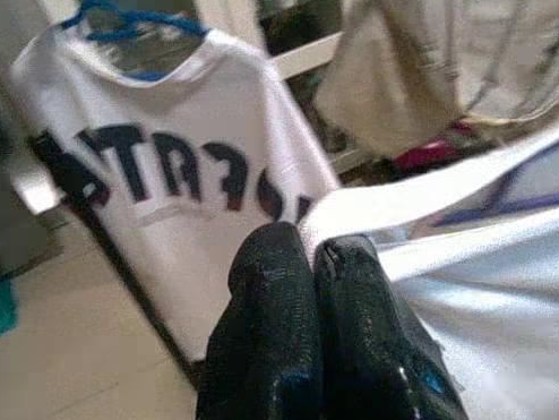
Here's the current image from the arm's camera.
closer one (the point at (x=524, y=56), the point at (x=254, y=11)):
the point at (x=524, y=56)
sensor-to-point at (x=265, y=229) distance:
87 mm
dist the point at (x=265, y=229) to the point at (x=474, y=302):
50 mm
